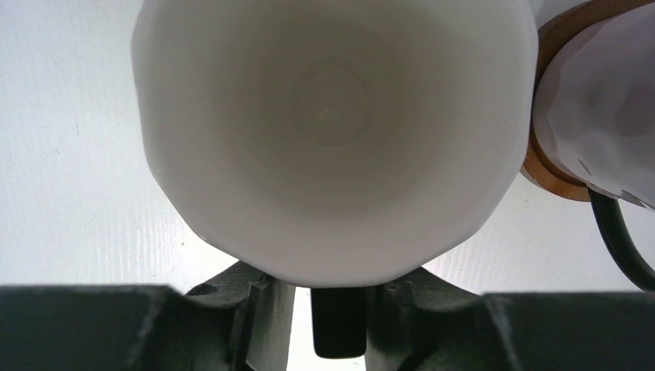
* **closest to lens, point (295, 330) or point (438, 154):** Point (438, 154).
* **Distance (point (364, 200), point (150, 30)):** 6.0cm.
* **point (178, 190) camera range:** 7.3cm.
